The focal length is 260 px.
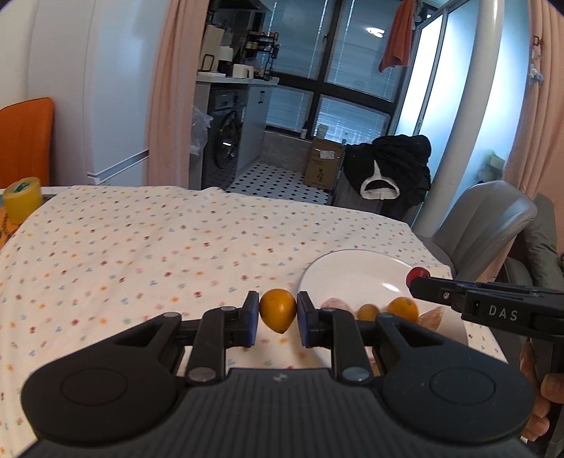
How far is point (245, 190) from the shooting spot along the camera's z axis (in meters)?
2.154

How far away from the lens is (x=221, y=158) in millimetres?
1773

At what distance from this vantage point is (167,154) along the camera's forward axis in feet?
3.517

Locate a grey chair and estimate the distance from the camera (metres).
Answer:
(490, 226), 0.802 metres

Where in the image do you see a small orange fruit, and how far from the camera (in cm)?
(277, 310), 13.5 cm

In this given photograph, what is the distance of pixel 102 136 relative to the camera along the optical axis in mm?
712

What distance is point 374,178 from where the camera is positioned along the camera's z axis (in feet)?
3.605

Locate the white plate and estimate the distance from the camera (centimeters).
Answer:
[349, 275], 30.9 centimeters

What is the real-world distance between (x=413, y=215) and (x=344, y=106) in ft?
5.565

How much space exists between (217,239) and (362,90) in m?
2.571

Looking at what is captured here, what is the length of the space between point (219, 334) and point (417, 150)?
1.287m

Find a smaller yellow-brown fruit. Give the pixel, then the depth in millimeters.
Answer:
[368, 312], 257 millimeters

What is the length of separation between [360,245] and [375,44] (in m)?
2.601

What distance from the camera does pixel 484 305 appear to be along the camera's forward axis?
121 millimetres

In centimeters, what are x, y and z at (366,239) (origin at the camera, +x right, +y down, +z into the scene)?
(14.9, 0.7, 43.2)

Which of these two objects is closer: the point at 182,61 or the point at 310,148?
the point at 182,61

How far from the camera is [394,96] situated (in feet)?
7.110

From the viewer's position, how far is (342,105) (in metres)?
2.409

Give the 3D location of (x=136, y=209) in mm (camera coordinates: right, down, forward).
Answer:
(-225, -41, 369)

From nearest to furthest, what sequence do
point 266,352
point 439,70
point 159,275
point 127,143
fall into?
point 266,352 → point 159,275 → point 127,143 → point 439,70

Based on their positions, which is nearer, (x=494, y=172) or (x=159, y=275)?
(x=159, y=275)
